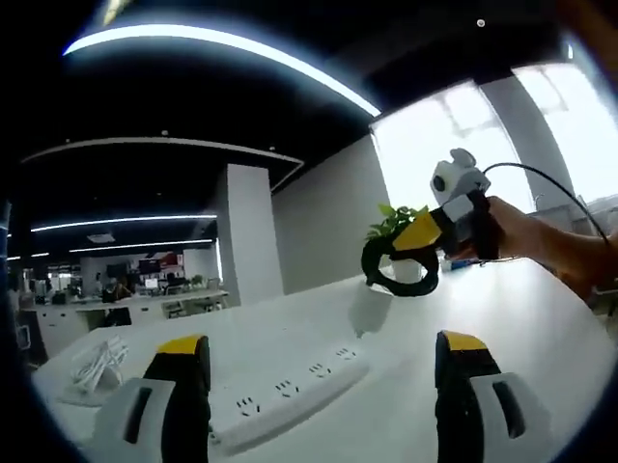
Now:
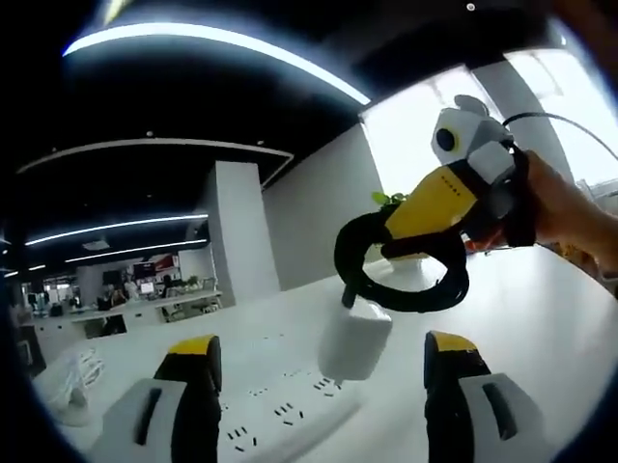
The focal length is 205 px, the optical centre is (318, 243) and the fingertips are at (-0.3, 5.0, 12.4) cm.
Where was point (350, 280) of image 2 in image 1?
[372, 277]
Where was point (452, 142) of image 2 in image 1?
[443, 186]
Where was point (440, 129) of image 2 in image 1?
[436, 176]
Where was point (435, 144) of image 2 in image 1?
[432, 185]
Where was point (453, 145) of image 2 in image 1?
[444, 188]
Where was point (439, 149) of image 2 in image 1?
[435, 190]
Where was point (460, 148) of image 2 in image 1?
[448, 191]
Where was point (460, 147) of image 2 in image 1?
[448, 190]
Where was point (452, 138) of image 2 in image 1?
[443, 183]
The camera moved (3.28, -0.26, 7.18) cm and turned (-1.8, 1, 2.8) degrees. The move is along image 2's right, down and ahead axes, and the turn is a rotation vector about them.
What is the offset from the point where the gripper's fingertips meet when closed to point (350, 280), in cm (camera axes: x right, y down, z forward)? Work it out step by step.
In image 1: (372, 277)
Lens distortion: too large to triangulate
Estimated depth ≈ 13.1 cm
Right of the camera = (x − centre x) × depth ÷ focal length = (350 − 318) × 13.1 ÷ 205 = 2.0 cm
Down from the camera = (y − centre y) × depth ÷ focal length = (280 − 243) × 13.1 ÷ 205 = 2.4 cm
Offset = (right, down, depth) − fingertips = (2.0, 2.4, 13.1) − (-0.3, 5.0, 12.4) = (2.3, -2.6, 0.7) cm
Between the fingers? no
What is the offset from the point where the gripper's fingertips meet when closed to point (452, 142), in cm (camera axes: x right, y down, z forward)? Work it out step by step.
In image 1: (443, 186)
Lens distortion: too large to triangulate
Estimated depth ≈ 13.7 cm
Right of the camera ≈ 11.9 cm
Down from the camera ≈ -9.0 cm
Offset = (right, down, depth) − fingertips = (11.9, -9.0, 13.7) − (-0.3, 5.0, 12.4) = (12.2, -14.0, 1.3) cm
Between the fingers? no
